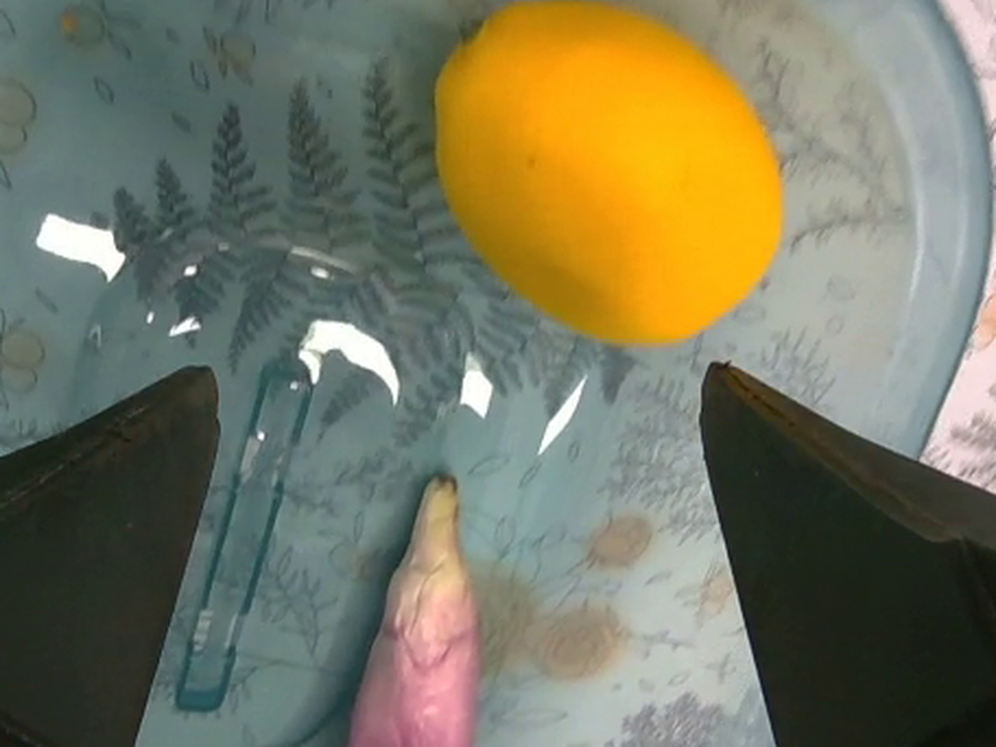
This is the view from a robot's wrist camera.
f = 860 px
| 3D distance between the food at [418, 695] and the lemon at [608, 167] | 15.4cm |
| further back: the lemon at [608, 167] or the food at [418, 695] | the food |
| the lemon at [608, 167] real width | 7.8cm |
